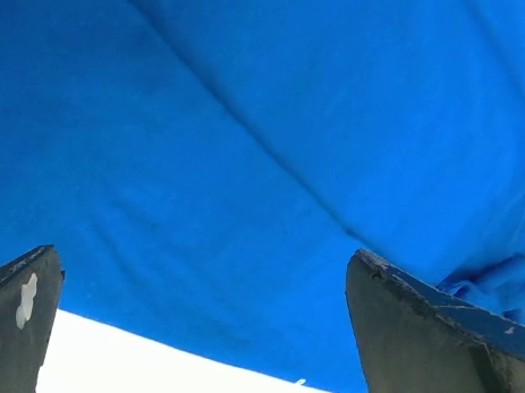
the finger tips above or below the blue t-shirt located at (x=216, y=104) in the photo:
below
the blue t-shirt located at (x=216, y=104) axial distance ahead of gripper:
0.085 m
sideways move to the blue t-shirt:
right 0.007 m
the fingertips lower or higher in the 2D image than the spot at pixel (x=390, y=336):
higher
